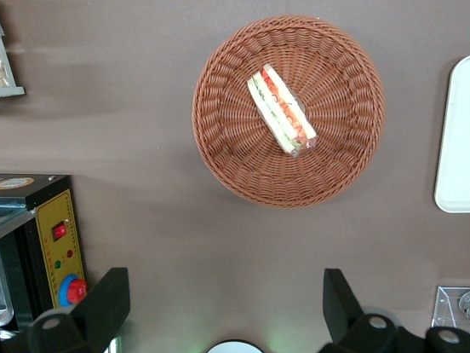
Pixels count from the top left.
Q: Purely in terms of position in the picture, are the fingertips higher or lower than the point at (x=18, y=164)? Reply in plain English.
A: In the picture, the fingertips appear lower than the point at (x=18, y=164).
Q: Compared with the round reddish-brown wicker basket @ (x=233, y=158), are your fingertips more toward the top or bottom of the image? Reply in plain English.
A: The fingertips are closer to the bottom edge than the round reddish-brown wicker basket @ (x=233, y=158).
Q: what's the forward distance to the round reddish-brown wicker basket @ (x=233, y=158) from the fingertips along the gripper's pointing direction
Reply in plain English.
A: Ignoring sideways offset, the round reddish-brown wicker basket @ (x=233, y=158) is ahead of the fingertips along the approach axis by 40.8 centimetres.
